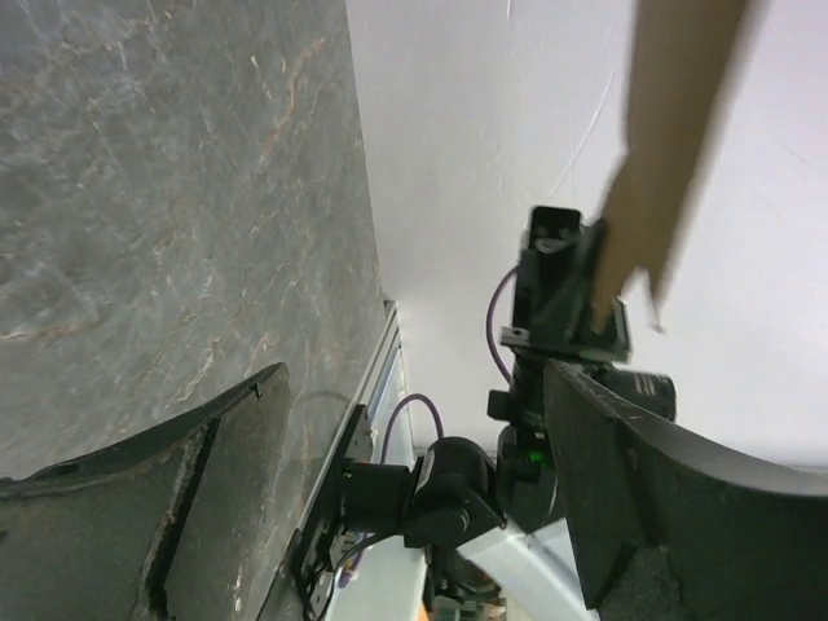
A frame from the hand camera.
> gripper pushed 2.1 inches where it points... still short of the box @ column 660, row 142?
1) Yes
2) No
1) Yes
> L/R offset to the box @ column 660, row 142 from the tips?
1) right 3.4 inches
2) left 3.4 inches
1) right 3.4 inches
